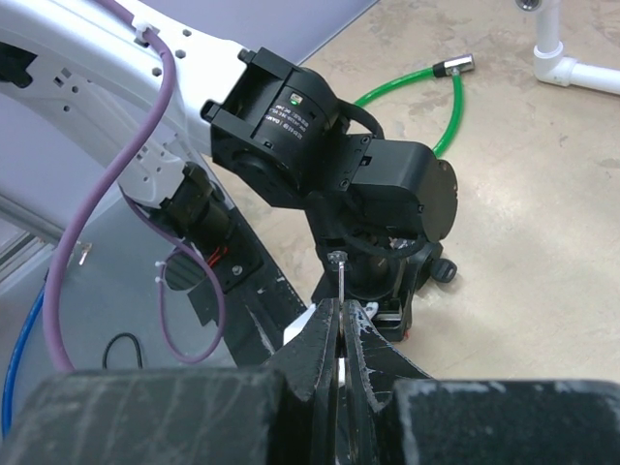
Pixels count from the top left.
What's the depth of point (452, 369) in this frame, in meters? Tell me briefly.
The range from the camera to point (452, 369) is 0.411 meters.
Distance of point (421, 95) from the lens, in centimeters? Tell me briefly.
Point (421, 95) has a depth from the camera of 61.5 centimeters.
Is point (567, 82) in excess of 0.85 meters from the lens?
No.
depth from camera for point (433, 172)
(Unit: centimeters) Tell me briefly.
The depth of point (433, 172) is 26.2 centimeters.
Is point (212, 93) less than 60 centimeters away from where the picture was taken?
Yes.
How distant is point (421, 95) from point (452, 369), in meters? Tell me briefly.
The real-world distance between point (452, 369) and point (421, 95) is approximately 0.399 meters.
